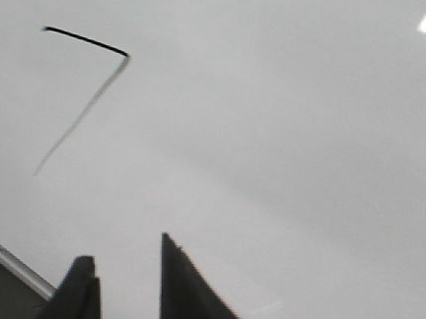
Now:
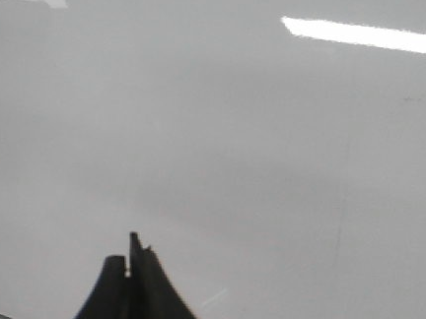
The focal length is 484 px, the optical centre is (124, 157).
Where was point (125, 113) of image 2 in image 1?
[254, 171]
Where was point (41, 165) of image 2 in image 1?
[153, 190]
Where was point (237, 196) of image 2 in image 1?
[348, 292]
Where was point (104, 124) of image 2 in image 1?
[228, 173]
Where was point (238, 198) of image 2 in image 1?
[349, 294]
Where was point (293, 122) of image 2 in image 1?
out of view
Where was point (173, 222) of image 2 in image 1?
[271, 290]
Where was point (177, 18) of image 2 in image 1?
[342, 96]
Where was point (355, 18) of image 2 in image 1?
out of view
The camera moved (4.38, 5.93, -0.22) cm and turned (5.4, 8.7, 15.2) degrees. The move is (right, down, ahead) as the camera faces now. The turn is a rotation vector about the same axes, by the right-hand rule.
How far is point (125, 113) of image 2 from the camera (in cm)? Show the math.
In image 1: (254, 171)
Lens distortion: small
With the camera's turn undone = (254, 171) rotated by (-5.4, -8.7, -15.2) degrees = (184, 191)
Disparity in y = 191 - 113 = 78 px
Pixels from centre = 191 - 157 = 34 px
Depth = (focal length * move down - pixels from centre * move ahead) / disparity = (484 * 5.93 - 34 * (-0.22)) / 78 = (2870.12 - (-7.48)) / 78 = 2877.6 / 78 = 36.9 cm
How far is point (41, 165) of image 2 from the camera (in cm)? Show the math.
In image 1: (153, 190)
Lens distortion: small
With the camera's turn undone = (153, 190) rotated by (-5.4, -8.7, -15.2) degrees = (94, 237)
Disparity in y = 237 - 165 = 72 px
Pixels from centre = 237 - 157 = 80 px
Depth = (focal length * move down - pixels from centre * move ahead) / disparity = (484 * 5.93 - 80 * (-0.22)) / 72 = (2870.12 - (-17.6)) / 72 = 2887.72 / 72 = 40.1 cm
